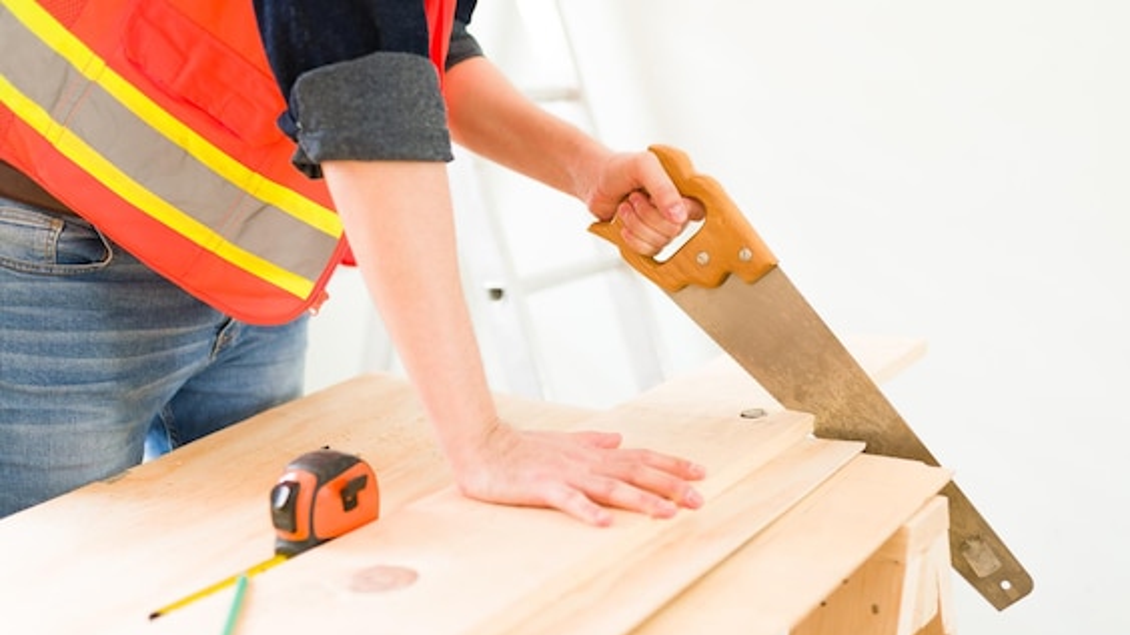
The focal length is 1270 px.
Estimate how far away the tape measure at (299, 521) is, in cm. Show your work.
Edges: (149, 614), (379, 510)
Actual size: about 20.3 cm
Size in pixels = sqrt((379 - 149)^2 + (614 - 510)^2) = 252 px
Depth = focal length * actual size / size in pixels = 1270 * 20.3 / 252 = 102.3 cm
